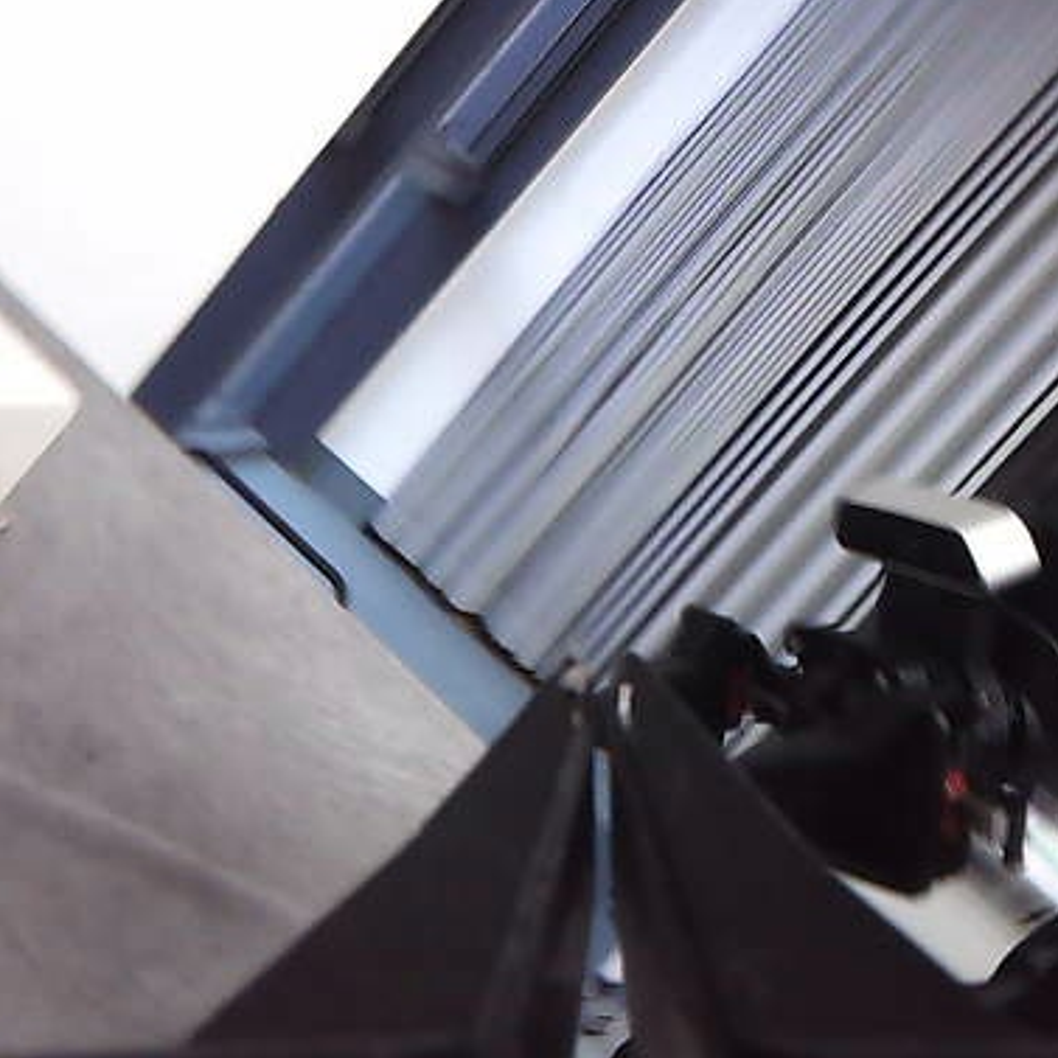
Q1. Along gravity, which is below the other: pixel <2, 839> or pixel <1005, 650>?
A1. pixel <2, 839>

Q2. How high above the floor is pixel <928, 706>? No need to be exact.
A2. 33 cm

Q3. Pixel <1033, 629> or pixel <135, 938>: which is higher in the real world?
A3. pixel <1033, 629>

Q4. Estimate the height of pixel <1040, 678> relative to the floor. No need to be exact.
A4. 36 cm

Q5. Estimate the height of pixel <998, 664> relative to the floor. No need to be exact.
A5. 35 cm

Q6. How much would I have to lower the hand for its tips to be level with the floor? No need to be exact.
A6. 34 cm

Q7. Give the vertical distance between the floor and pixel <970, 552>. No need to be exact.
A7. 37 cm

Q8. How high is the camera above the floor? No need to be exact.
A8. 38 cm

